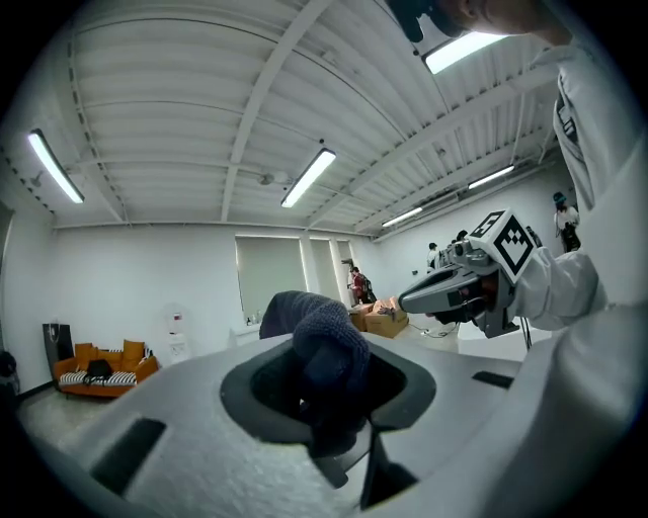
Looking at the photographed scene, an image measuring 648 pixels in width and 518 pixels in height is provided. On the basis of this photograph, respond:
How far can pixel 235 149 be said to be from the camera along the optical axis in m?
1.260

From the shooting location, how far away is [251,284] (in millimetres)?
2772

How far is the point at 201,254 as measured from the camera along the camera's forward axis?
229.9 cm

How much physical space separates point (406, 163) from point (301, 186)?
1822 millimetres

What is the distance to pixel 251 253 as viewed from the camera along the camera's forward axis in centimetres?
294.6

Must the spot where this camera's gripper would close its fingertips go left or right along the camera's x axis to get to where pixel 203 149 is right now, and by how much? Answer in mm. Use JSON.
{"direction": "left", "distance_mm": 1317}

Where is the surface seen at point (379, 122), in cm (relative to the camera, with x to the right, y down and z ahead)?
(67.2, -159.0, 137.6)

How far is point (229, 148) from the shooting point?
1338 millimetres

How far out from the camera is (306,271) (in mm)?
3583

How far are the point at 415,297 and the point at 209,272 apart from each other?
298.8cm

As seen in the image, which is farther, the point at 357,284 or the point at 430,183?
the point at 357,284

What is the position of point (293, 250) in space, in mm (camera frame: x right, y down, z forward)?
(-681, -191, 3588)

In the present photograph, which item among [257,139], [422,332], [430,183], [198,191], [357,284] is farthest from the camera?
[357,284]

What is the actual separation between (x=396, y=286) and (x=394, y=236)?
165.7 centimetres

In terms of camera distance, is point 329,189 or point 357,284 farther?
point 357,284

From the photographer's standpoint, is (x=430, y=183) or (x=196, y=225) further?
(x=430, y=183)

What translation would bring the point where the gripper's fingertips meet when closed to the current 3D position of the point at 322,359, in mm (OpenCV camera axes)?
(-8, 6, -31)

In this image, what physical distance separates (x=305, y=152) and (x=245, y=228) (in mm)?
2012

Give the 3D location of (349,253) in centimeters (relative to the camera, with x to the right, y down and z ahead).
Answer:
(88.5, -15.7, 475.9)

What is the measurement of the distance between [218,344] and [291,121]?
3256 mm

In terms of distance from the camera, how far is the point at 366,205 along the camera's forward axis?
3.458 metres

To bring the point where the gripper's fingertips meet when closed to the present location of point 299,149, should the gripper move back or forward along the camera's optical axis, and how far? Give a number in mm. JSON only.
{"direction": "forward", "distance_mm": 1526}

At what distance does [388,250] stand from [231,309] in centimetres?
467.7

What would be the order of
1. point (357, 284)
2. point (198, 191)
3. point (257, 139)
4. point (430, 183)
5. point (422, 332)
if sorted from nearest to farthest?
point (257, 139) < point (198, 191) < point (422, 332) < point (430, 183) < point (357, 284)

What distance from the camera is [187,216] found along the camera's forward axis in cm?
211.4

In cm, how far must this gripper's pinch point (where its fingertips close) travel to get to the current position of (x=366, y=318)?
337.9

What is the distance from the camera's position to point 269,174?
62.55 inches
